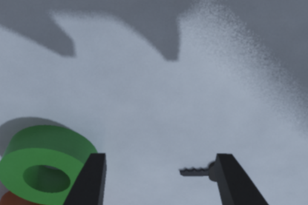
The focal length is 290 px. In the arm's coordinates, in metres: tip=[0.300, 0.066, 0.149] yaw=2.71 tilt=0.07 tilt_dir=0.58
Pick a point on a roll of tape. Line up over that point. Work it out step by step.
Roll of tape: pixel (44, 151)
Going straight down, the gripper lands at: (158, 84)
Error right in the image ≈ -0.069 m
Error up in the image ≈ -0.041 m
Image right, in the arm's axes = (cos(yaw), sin(yaw)) = (cos(2.71), sin(2.71)) = (-0.908, 0.418)
Image up, in the arm's axes = (-sin(yaw), cos(yaw)) = (-0.418, -0.908)
Move = error right · image right + error up · image up = -0.069 · (-0.908, 0.418) + (-0.041) · (-0.418, -0.908) = (0.080, 0.008) m
New position = tip + move = (0.300, 0.066) + (0.080, 0.008) = (0.380, 0.074) m
Length of the move = √(0.080² + 0.008²) = 0.080 m
Lined up to begin with (within 0.02 m)? 0.080 ≥ 0.02, so no
